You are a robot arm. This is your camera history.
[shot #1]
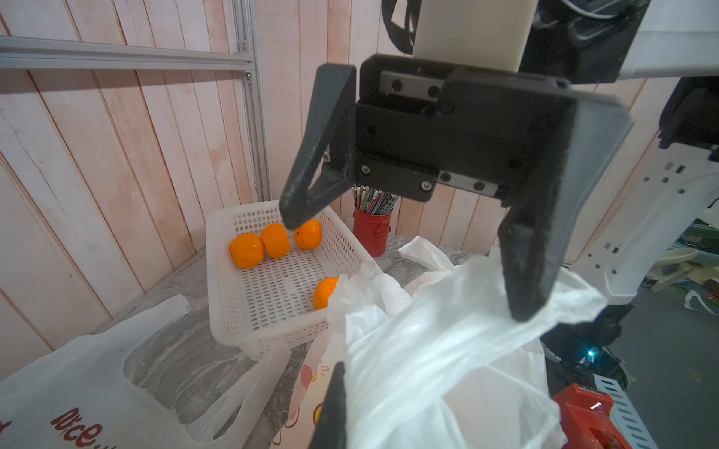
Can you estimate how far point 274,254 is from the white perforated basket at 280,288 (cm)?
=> The distance of the white perforated basket at 280,288 from point 274,254 is about 7.8 centimetres.
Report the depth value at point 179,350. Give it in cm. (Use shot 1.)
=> The range from the camera to point 179,350 is 40.3 centimetres.
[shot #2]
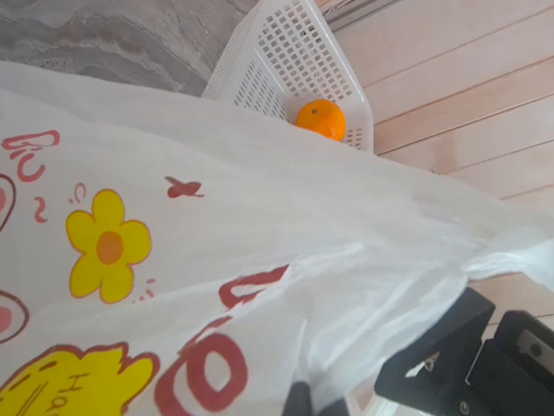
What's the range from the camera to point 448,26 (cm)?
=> From the viewpoint of this photo, point 448,26 is 72.5 centimetres away.
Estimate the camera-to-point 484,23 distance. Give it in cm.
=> Looking through the camera, point 484,23 is about 69.5 centimetres away.
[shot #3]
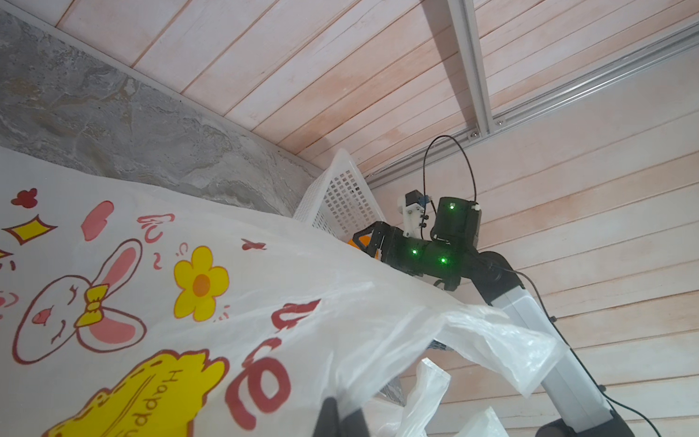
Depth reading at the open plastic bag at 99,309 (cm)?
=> Relative to the camera, the open plastic bag at 99,309 sits at a depth of 17.6 centimetres.
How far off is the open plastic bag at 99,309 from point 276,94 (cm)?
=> A string stretched from point 276,94 to the open plastic bag at 99,309 would measure 43.1 centimetres.
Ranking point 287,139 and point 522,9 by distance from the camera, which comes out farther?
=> Of point 287,139 and point 522,9, the more distant from the viewpoint is point 287,139.
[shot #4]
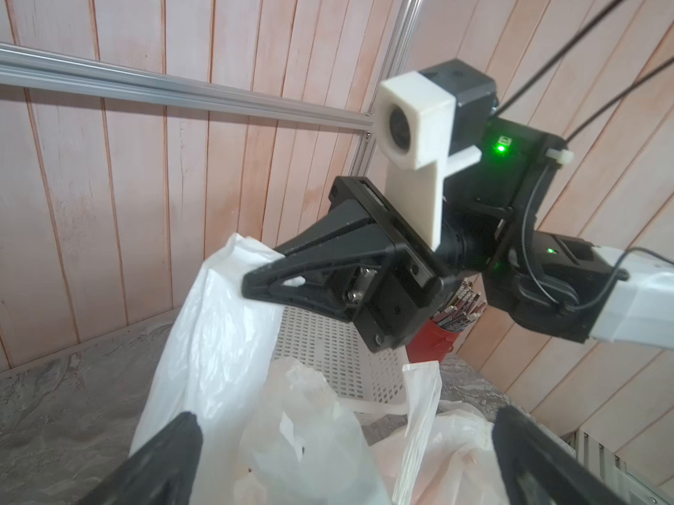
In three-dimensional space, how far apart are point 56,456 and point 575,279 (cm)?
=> The estimated distance from point 575,279 to point 56,456 is 56.8 centimetres.
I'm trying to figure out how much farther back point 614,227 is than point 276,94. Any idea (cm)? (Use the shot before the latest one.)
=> Compared with point 276,94, point 614,227 is farther from the lens by 14.2 centimetres.
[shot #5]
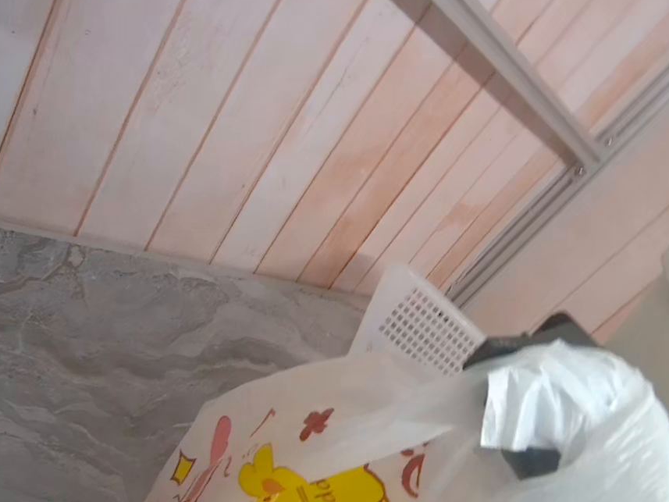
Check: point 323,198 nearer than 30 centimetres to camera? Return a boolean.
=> false
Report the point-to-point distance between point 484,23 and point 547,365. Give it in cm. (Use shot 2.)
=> The real-world distance between point 484,23 and point 547,365 is approximately 64.4 centimetres.
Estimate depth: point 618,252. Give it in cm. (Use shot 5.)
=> In camera coordinates, point 618,252 has a depth of 78.5 centimetres.
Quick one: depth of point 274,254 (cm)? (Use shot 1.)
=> Relative to the camera, point 274,254 sits at a depth of 55.2 centimetres.
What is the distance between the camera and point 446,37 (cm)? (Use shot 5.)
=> The range from the camera to point 446,37 is 61.2 centimetres.
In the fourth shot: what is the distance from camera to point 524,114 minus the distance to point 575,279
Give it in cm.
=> Seen from the camera, point 524,114 lies further off than point 575,279 by about 37.7 centimetres.
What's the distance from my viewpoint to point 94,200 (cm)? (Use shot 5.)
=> The distance from the camera to point 94,200 is 57.1 centimetres.
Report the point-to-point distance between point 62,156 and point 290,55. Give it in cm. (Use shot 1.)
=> The actual distance between point 62,156 and point 290,55 is close to 48.3 centimetres.
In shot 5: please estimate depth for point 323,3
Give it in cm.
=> The camera sees point 323,3 at a depth of 53.5 centimetres.
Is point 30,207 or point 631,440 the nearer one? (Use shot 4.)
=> Between point 30,207 and point 631,440, the one closer to the camera is point 30,207.
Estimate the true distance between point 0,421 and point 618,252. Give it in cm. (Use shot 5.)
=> As the crow flies, point 0,421 to point 618,252 is 79.3 centimetres.
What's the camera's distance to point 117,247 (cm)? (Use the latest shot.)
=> The camera sees point 117,247 at a depth of 60.8 centimetres.
